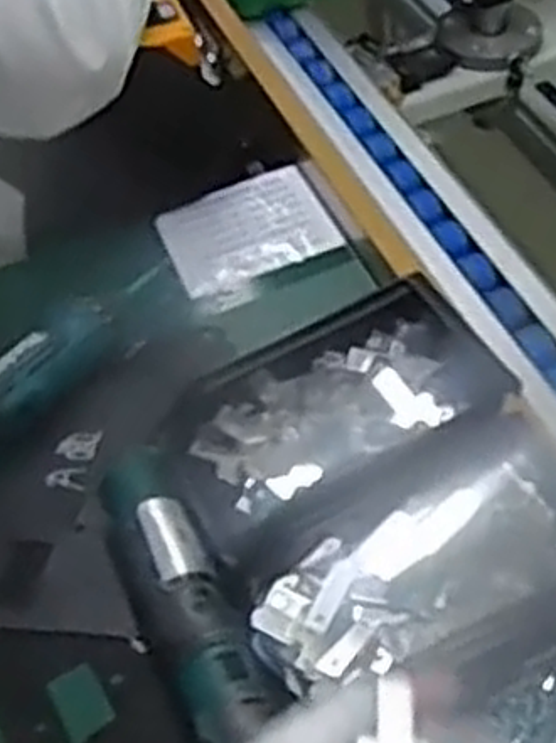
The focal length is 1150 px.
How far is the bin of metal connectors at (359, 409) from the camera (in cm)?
64.9
